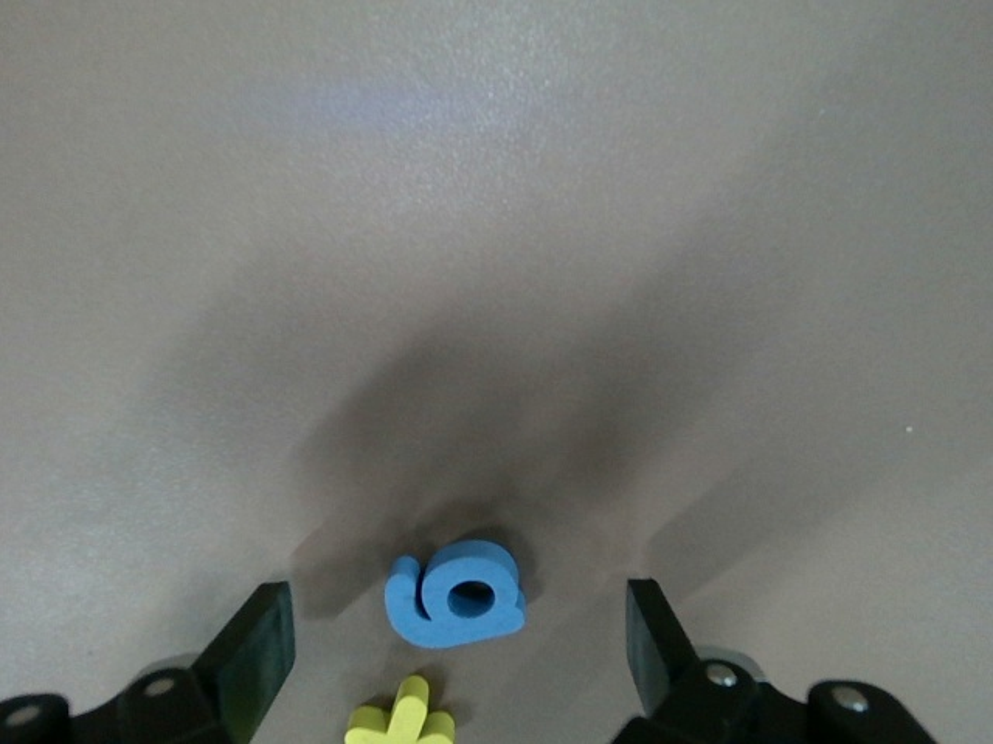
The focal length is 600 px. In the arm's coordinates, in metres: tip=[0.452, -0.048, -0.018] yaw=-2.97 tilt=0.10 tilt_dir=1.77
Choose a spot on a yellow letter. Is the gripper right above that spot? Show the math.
Yellow letter: at (401, 719)
Spot straight below the gripper: (460, 592)
Gap right in the picture ≈ -0.016 m
Gap up in the picture ≈ -0.027 m
Picture right, in the arm's axes = (cos(yaw), sin(yaw)) = (cos(-2.97), sin(-2.97)) = (-0.985, -0.171)
Picture up, in the arm's axes = (-sin(yaw), cos(yaw)) = (0.171, -0.985)
Move = gap right · picture right + gap up · picture up = -0.016 · (-0.985, -0.171) + (-0.027) · (0.171, -0.985) = (0.011, 0.029) m
Target = tip + move = (0.452, -0.048) + (0.011, 0.029) = (0.463, -0.019) m
Length of the move = √(0.011² + 0.029²) = 0.031 m
Lined up (within 0.02 m)? 0.031 ≥ 0.02, so no
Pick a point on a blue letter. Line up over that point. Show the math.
Blue letter: at (458, 592)
Spot straight below the gripper: (460, 592)
Gap right in the picture ≈ 0.000 m
Gap up in the picture ≈ 0.008 m
Picture right, in the arm's axes = (cos(yaw), sin(yaw)) = (cos(-2.97), sin(-2.97)) = (-0.985, -0.171)
Picture up, in the arm's axes = (-sin(yaw), cos(yaw)) = (0.171, -0.985)
Move = gap right · picture right + gap up · picture up = 0.000 · (-0.985, -0.171) + 0.008 · (0.171, -0.985) = (0.001, -0.008) m
Target = tip + move = (0.452, -0.048) + (0.001, -0.008) = (0.453, -0.056) m
Length of the move = √(0.001² + (-0.008)²) = 0.008 m
Already lined up (within 0.02 m)? 0.008 < 0.02, so yes
